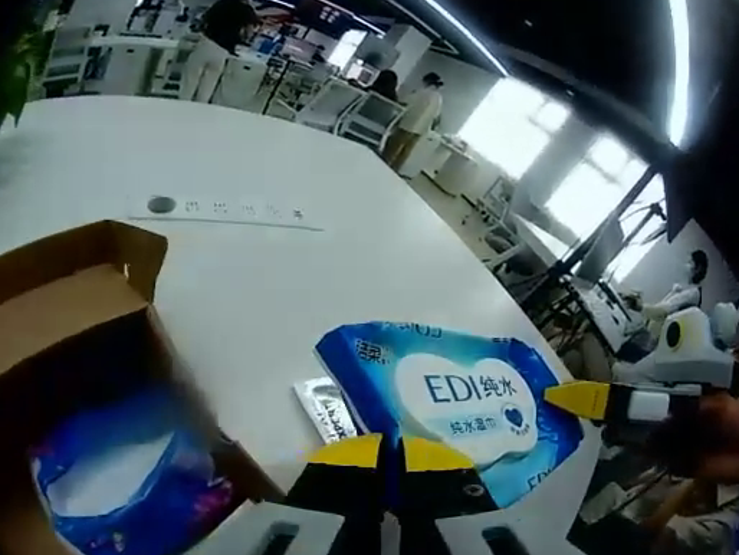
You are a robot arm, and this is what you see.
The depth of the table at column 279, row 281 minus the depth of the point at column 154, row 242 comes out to 19 cm.
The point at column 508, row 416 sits 15 cm from the camera.
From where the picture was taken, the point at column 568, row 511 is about 25 cm away.
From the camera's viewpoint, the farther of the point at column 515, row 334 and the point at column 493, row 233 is the point at column 493, row 233.
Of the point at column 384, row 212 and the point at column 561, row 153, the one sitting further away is the point at column 561, row 153.
